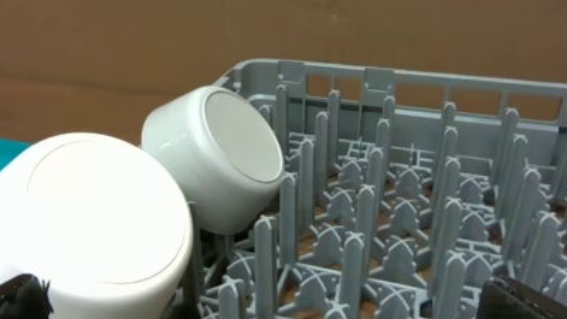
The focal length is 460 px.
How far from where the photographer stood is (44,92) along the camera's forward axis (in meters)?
0.712

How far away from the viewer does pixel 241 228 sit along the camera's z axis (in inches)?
13.53

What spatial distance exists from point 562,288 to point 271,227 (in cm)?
20.2

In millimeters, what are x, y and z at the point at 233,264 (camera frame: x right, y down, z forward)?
(-36, 74, 329)

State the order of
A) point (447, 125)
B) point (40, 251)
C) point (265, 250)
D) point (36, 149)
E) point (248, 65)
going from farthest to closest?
1. point (248, 65)
2. point (447, 125)
3. point (265, 250)
4. point (36, 149)
5. point (40, 251)

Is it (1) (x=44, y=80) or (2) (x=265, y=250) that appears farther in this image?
(1) (x=44, y=80)

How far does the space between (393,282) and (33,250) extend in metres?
0.247

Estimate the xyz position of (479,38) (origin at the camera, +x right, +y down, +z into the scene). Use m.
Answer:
(0.231, -0.143, 0.545)

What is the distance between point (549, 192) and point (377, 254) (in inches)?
7.38

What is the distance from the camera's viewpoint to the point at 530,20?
52.1cm

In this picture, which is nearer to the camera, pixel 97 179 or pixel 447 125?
pixel 97 179

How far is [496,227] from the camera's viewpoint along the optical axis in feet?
1.298

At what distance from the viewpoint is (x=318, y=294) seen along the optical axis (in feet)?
1.043

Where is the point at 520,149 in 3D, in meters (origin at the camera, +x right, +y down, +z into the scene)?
(0.203, -0.009, 0.402)

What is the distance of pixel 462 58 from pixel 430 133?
0.141m

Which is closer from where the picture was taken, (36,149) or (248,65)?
(36,149)

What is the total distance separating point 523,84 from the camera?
441mm

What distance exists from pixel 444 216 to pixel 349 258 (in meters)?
0.129

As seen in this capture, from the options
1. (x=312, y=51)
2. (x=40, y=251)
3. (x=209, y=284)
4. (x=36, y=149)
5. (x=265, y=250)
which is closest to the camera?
(x=40, y=251)

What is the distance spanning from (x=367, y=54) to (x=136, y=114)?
1.069 ft

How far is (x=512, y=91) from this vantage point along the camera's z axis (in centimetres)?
44.6

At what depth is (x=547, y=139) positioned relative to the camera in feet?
1.481

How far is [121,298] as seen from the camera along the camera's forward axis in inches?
8.01
